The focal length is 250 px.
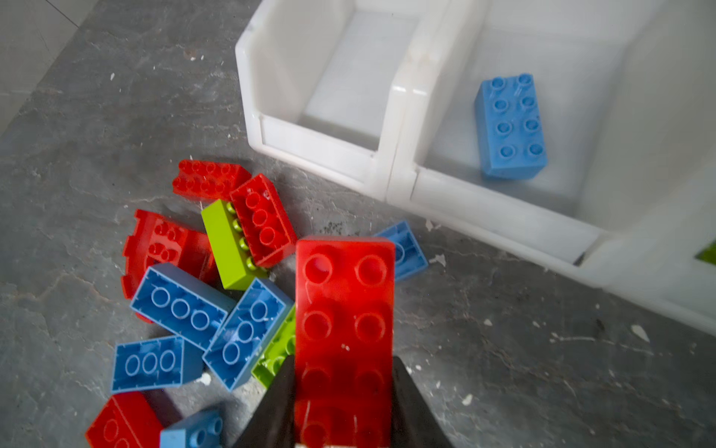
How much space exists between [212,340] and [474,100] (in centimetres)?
25.4

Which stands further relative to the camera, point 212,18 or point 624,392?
point 212,18

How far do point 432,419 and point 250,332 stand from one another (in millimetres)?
153

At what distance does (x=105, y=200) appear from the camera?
0.902 ft

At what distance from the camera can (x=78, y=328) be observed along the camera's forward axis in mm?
240

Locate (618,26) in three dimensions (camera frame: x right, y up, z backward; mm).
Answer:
(185, 124, -169)

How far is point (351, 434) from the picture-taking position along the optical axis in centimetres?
7.5

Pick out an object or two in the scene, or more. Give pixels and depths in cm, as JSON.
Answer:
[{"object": "white bins", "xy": [399, 97], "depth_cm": 12.8}]

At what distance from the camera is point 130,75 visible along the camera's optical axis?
32.1 cm

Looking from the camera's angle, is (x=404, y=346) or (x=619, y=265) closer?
(x=619, y=265)

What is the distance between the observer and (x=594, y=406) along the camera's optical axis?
0.14m

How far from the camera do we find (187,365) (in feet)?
0.60

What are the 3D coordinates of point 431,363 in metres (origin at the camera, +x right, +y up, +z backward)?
(0.057, -0.084, -0.162)

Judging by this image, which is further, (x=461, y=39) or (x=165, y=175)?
(x=165, y=175)

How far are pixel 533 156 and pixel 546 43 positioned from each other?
4.14 inches

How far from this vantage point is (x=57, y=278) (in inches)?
10.36

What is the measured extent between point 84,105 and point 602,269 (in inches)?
21.12

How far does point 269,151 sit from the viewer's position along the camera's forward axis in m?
0.20
